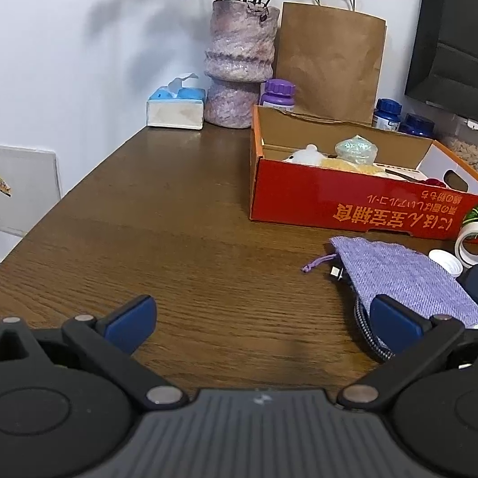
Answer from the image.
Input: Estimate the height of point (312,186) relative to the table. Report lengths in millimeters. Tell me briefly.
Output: Its height is 51 mm.
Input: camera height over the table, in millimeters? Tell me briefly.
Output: It's 187 mm up.
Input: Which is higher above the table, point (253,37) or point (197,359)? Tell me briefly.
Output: Point (253,37) is higher.
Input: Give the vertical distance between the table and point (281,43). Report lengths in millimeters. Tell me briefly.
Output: It's 173 mm up.
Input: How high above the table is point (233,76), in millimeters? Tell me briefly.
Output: It's 103 mm up.
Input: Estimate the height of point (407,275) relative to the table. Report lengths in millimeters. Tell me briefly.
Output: It's 31 mm up.
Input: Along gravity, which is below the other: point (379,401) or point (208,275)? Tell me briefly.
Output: It's point (208,275).
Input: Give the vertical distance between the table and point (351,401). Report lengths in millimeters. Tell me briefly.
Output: It's 130 mm up.
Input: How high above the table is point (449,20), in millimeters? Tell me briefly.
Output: It's 302 mm up.
